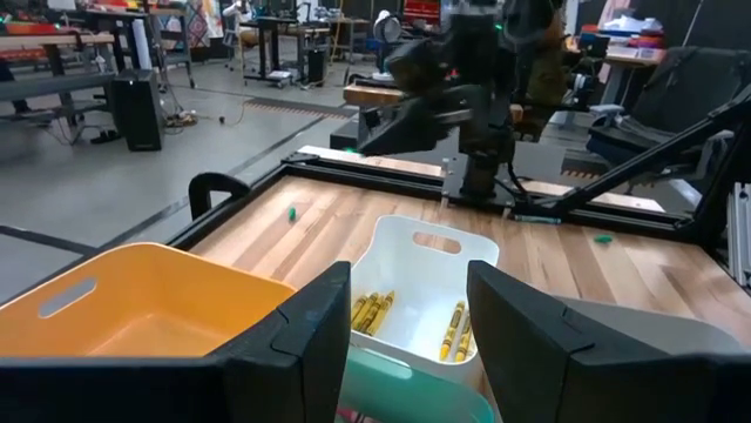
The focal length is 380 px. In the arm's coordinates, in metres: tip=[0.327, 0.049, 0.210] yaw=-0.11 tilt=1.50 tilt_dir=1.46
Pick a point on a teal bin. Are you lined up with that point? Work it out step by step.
Teal bin: pixel (392, 393)
Going straight down, the gripper lands: below the image
Gap right in the image ≈ 0.015 m
Gap up in the image ≈ 0.119 m
Image right, in the arm's axes = (cos(yaw), sin(yaw)) = (cos(-0.11), sin(-0.11)) = (0.994, -0.110)
Image up, in the arm's axes = (-sin(yaw), cos(yaw)) = (0.110, 0.994)
Move = gap right × image right + gap up × image up = 0.015 × (0.994, -0.110) + 0.119 × (0.110, 0.994) = (0.028, 0.117) m
Goal = tip + move = (0.327, 0.049) + (0.028, 0.117) = (0.355, 0.166) m
Distance to move = √(0.028² + 0.117²) = 0.120 m
Lined up (within 0.02 m)? 0.120 ≥ 0.02, so no
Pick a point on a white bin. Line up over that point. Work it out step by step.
White bin: pixel (403, 266)
Going straight down, the gripper lands: below the image
Gap right in the image ≈ 0.034 m
Gap up in the image ≈ 0.313 m
Image right, in the arm's axes = (cos(yaw), sin(yaw)) = (cos(-0.11), sin(-0.11)) = (0.994, -0.110)
Image up, in the arm's axes = (-sin(yaw), cos(yaw)) = (0.110, 0.994)
Move = gap right × image right + gap up × image up = 0.034 × (0.994, -0.110) + 0.313 × (0.110, 0.994) = (0.068, 0.307) m
Goal = tip + move = (0.327, 0.049) + (0.068, 0.307) = (0.395, 0.356) m
Distance to move = √(0.068² + 0.307²) = 0.314 m
Lined up already (within 0.02 m)? 0.314 ≥ 0.02, so no
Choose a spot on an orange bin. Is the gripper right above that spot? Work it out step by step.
Orange bin: pixel (147, 303)
Going straight down, the gripper lands: below the image
Gap right in the image ≈ -0.228 m
Gap up in the image ≈ 0.214 m
Image right, in the arm's axes = (cos(yaw), sin(yaw)) = (cos(-0.11), sin(-0.11)) = (0.994, -0.110)
Image up, in the arm's axes = (-sin(yaw), cos(yaw)) = (0.110, 0.994)
Move = gap right × image right + gap up × image up = -0.228 × (0.994, -0.110) + 0.214 × (0.110, 0.994) = (-0.203, 0.238) m
Goal = tip + move = (0.327, 0.049) + (-0.203, 0.238) = (0.124, 0.287) m
Distance to move = √((-0.203)² + 0.238²) = 0.313 m
Lined up (within 0.02 m)? 0.313 ≥ 0.02, so no
